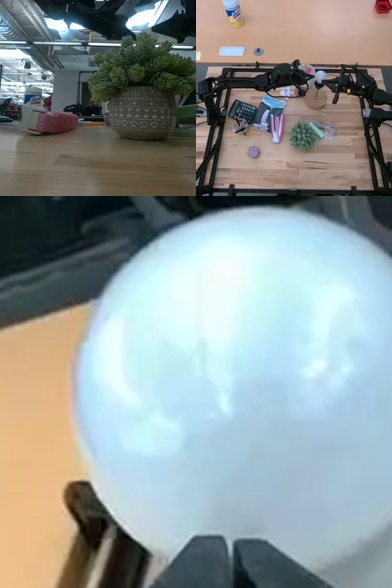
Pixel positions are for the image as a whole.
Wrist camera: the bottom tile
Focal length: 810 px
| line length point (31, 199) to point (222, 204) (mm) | 1610 |
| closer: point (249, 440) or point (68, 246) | point (249, 440) |
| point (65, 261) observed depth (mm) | 3200 |
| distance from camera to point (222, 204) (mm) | 220 |
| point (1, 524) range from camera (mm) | 631 |
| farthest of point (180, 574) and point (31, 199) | point (31, 199) |
